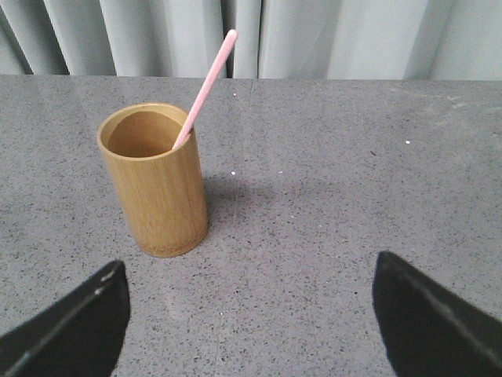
Not the length, the width: how wide is the cup in inches? -> About 2.9 inches across.
How big is the cup along its longest side in inches? -> Probably 5.8 inches.
Could you check which is nearer to the camera, the pale pink chopstick or the cup? -> The pale pink chopstick.
